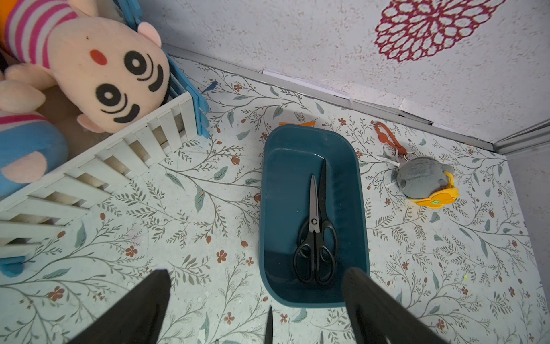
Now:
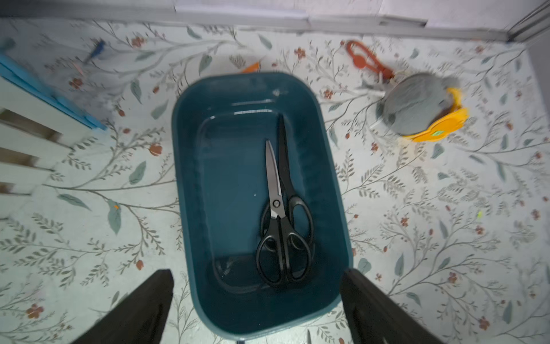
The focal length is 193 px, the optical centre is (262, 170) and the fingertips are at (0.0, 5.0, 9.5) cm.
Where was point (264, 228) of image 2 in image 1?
[301, 239]
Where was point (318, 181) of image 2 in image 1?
[345, 214]
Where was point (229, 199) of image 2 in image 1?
[279, 209]
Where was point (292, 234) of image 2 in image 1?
[322, 247]
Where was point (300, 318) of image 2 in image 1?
[321, 303]
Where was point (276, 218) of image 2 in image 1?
[313, 232]
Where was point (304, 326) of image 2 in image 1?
[319, 327]
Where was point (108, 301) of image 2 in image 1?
[182, 260]
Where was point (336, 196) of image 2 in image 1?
[363, 227]
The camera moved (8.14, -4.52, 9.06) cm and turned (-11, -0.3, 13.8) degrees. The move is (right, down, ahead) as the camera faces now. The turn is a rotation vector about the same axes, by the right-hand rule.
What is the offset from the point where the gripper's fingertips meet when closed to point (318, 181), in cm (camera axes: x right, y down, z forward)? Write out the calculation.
In image 1: (345, 214)
Lens distortion: small
Corrected for the turn = (345, 214) rotated by (11, 0.3, -13.8) degrees = (349, 156)
Disparity in x = 349 − 318 = 31 px
Pixels from centre = 349 − 262 = 87 px
Depth = (focal length × move right − pixels from centre × move ahead) ÷ disparity = (193 × 8.14 − 87 × 9.06) ÷ 31 = (1571.02 − 788.22) ÷ 31 = 782.8 ÷ 31 = 25.3 cm
Right of the camera = (x − centre x) × depth ÷ focal length = (318 − 262) × 25.3 ÷ 193 = 7.3 cm
Down from the camera = (y − centre y) × depth ÷ focal length = (181 − 170) × 25.3 ÷ 193 = 1.4 cm
Offset = (right, down, depth) − fingertips = (7.3, 1.4, 25.3) − (0.0, 5.0, 9.5) = (7.3, -3.6, 15.8) cm
Would the fingertips close on that exact spot? no
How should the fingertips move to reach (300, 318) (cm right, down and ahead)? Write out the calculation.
In image 1: (321, 303)
Lens distortion: small
Corrected for the turn = (321, 303) rotated by (11, 0.3, -13.8) degrees = (339, 239)
Disparity in y = 239 − 318 = -79 px
Pixels from centre = 239 − 170 = 69 px
Depth = (focal length × move down − pixels from centre × move ahead) ÷ disparity = (193 × (-4.52) − 69 × 9.06) ÷ (-79) = (-872.36 − 625.14) ÷ (-79) = -1497.5 ÷ (-79) = 19.0 cm
Right of the camera ≈ 3.8 cm
Down from the camera ≈ 13.7 cm
Offset = (right, down, depth) − fingertips = (3.8, 13.7, 19.0) − (0.0, 5.0, 9.5) = (3.8, 8.7, 9.5) cm
Would the fingertips close on that exact spot? no
